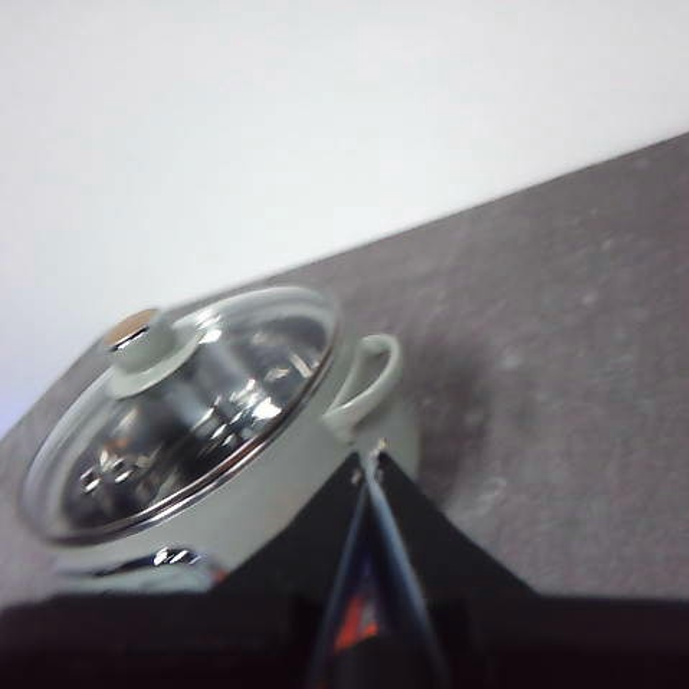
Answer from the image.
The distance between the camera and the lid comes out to 44.5 cm.
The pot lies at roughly 45.4 cm from the camera.
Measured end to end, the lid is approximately 22.5 cm.
